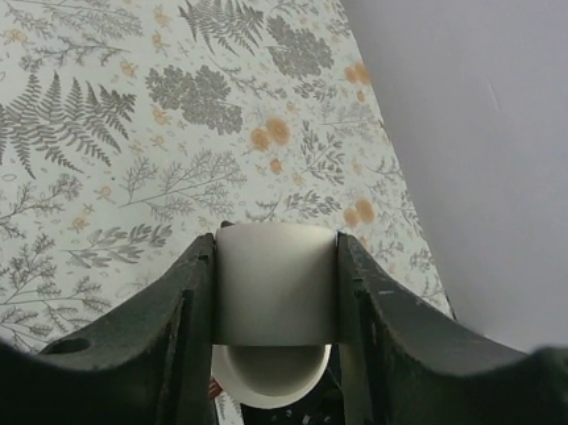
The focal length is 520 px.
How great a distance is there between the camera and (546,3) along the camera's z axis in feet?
2.401

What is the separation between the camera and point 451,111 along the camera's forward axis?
33.46 inches

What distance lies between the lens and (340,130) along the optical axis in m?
0.773

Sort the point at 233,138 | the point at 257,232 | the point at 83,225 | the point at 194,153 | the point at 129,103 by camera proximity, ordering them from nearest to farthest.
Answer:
1. the point at 257,232
2. the point at 83,225
3. the point at 129,103
4. the point at 194,153
5. the point at 233,138

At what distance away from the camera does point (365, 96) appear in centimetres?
85.6

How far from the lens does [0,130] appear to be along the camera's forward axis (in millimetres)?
424

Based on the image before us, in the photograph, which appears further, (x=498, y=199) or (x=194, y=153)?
(x=498, y=199)

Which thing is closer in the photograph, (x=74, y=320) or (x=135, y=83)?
(x=74, y=320)

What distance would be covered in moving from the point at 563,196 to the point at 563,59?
20.0 cm

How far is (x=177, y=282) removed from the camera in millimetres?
109

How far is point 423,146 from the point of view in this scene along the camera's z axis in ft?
2.923

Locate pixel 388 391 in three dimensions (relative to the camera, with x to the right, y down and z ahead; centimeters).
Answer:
(1.5, 2.6, 7.6)

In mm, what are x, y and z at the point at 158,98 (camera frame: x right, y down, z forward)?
(-135, -123, 549)

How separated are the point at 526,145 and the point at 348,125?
27.4 cm

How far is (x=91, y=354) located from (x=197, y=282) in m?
0.042

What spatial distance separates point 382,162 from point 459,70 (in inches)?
7.82

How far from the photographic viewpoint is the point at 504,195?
814 mm

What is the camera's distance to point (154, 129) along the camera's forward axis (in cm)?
53.4

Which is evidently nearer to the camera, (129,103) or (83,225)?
(83,225)

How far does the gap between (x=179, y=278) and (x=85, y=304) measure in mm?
357

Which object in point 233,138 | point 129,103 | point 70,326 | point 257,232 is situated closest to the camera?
point 257,232

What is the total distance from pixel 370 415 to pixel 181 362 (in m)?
0.034

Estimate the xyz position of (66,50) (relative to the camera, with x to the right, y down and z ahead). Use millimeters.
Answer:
(-210, -156, 488)
